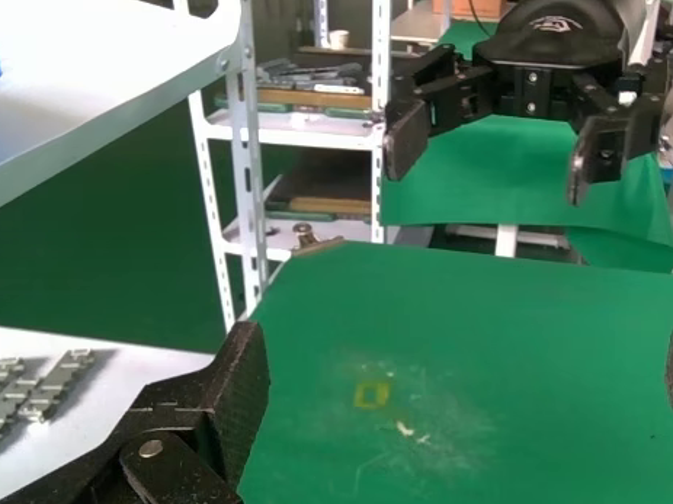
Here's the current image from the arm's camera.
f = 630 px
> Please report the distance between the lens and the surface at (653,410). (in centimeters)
56 centimeters, roughly.
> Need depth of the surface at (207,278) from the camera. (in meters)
Maybe 2.29 meters.
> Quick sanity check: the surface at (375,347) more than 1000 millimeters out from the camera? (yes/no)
No
